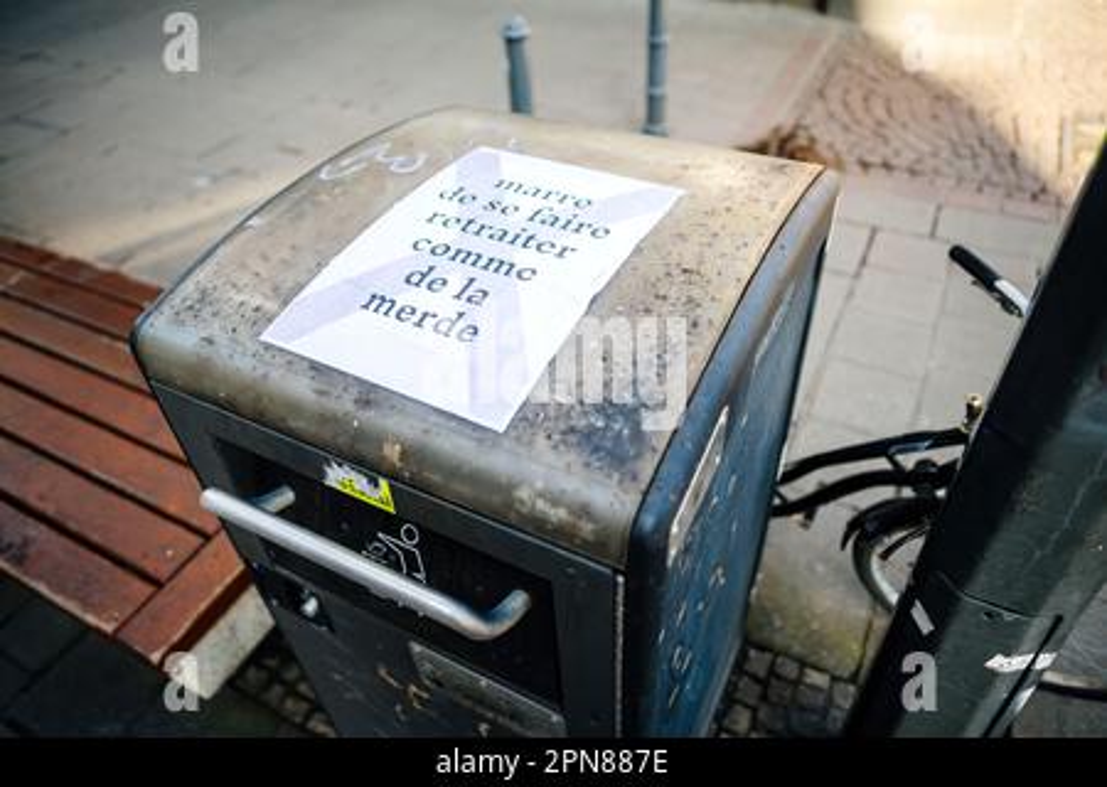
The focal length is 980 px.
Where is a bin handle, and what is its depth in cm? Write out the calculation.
Location: (362, 566)
Edges: (200, 495), (510, 628)
Apparent size = √((510 − 200)² + (628 − 495)²) = 337 px
Real size ≈ 37.9 cm
Depth = focal length × real size / apparent size = 980 × 37.9 / 337 = 110.2 cm
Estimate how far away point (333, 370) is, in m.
1.09
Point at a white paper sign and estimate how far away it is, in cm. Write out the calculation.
Location: (473, 281)
Edges: (276, 345), (670, 188)
Apparent size = √((670 − 276)² + (345 − 188)²) = 424 px
Real size ≈ 50.2 cm
Depth = focal length × real size / apparent size = 980 × 50.2 / 424 = 116.0 cm
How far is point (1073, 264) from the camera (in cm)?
87.5
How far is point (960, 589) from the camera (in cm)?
116.7
